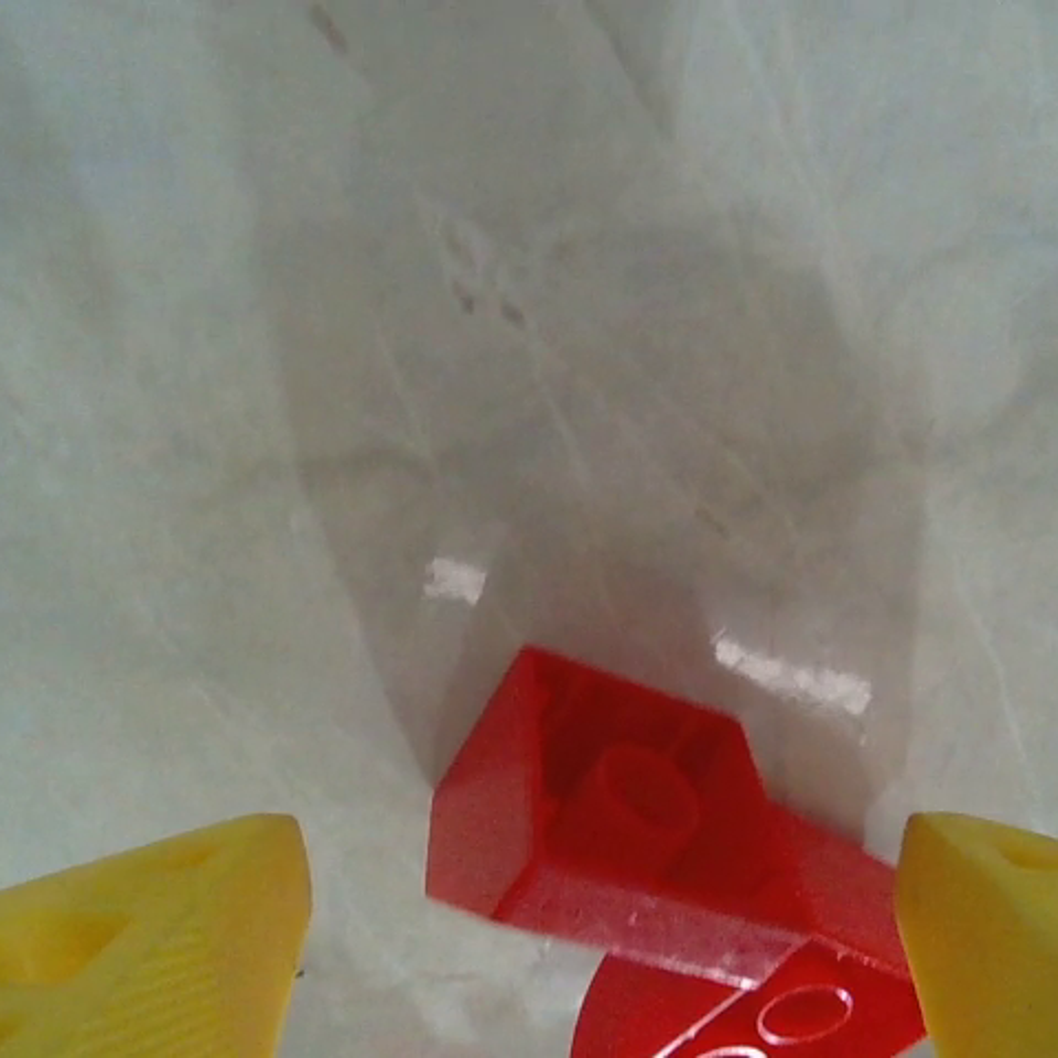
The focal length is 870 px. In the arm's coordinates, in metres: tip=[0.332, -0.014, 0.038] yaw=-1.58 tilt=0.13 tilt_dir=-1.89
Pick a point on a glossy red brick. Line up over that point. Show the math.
Glossy red brick: at (609, 816)
Spot straight below the gripper: (603, 859)
Gap right in the picture ≈ 0.001 m
Gap up in the picture ≈ 0.007 m
Picture right, in the arm's axes = (cos(yaw), sin(yaw)) = (cos(-1.58), sin(-1.58)) = (-0.009, -1.000)
Picture up, in the arm's axes = (-sin(yaw), cos(yaw)) = (1.000, -0.009)
Move = gap right × picture right + gap up × picture up = 0.001 × (-0.009, -1.000) + 0.007 × (1.000, -0.009) = (0.007, -0.001) m
New position = tip + move = (0.332, -0.014) + (0.007, -0.001) = (0.339, -0.015) m
Length of the move = √(0.007² + (-0.001)²) = 0.007 m
Lined up to begin with (within 0.02 m)? 0.007 < 0.02, so yes
